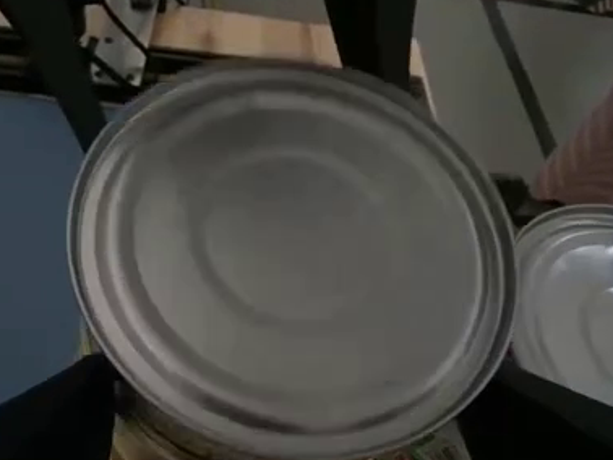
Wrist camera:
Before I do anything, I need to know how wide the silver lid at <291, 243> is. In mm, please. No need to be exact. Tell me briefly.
roughly 78mm

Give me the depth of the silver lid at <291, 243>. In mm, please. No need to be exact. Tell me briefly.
It's about 94mm away.

